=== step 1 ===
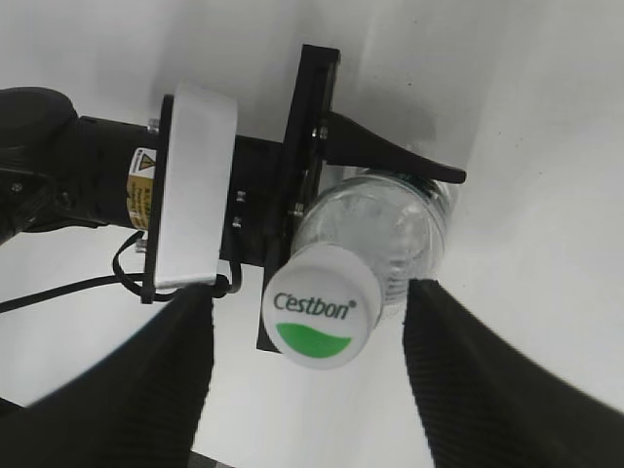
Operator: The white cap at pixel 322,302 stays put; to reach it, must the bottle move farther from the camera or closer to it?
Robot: closer
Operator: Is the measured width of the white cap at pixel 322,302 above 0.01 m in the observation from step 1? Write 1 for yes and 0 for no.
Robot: 1
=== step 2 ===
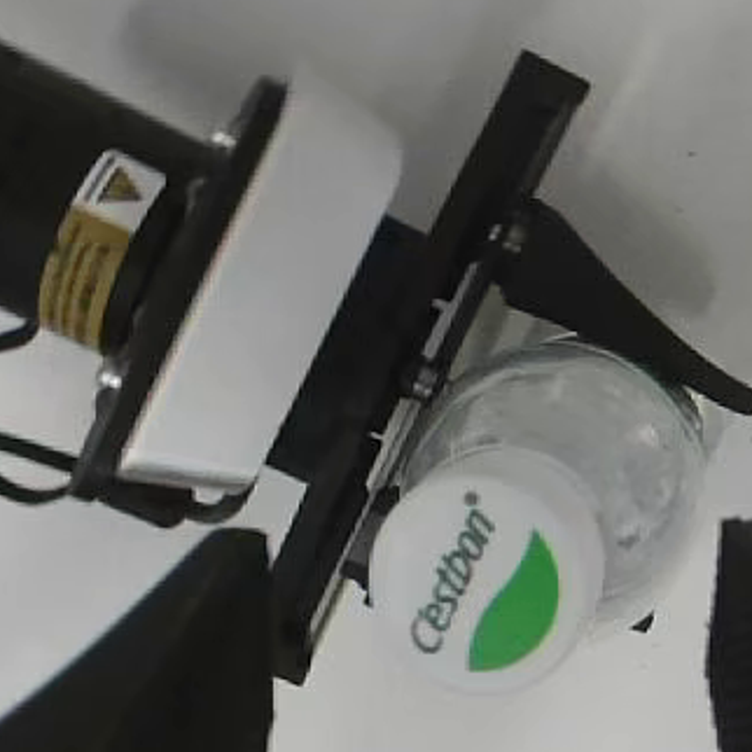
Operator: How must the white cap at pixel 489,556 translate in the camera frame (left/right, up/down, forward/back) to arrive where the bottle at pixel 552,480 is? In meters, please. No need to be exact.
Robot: right 0.01 m, up 0.01 m and forward 0.00 m
